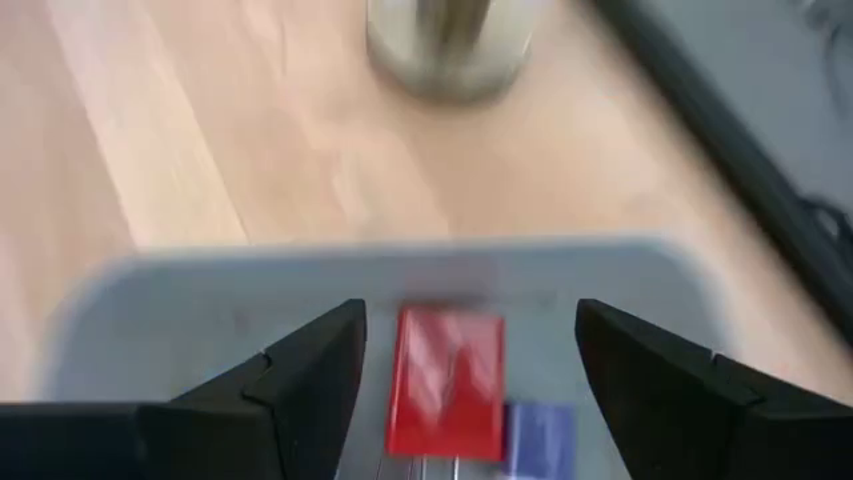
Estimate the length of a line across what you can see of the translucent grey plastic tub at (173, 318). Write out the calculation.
Actual size ≈ 9.1 cm
Edges: (382, 247), (382, 448)
Apparent size = 448 - 247 = 201 px
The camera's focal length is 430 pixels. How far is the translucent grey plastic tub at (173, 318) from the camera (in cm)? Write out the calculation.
Depth = focal length * actual size / apparent size = 430 * 9.1 / 201 = 19.5 cm
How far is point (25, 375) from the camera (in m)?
0.177
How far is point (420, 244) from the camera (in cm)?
21.9
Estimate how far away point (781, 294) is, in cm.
23.8
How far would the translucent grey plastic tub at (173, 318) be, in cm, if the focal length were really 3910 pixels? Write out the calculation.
Depth = focal length * actual size / apparent size = 3910 * 9.1 / 201 = 177.0 cm
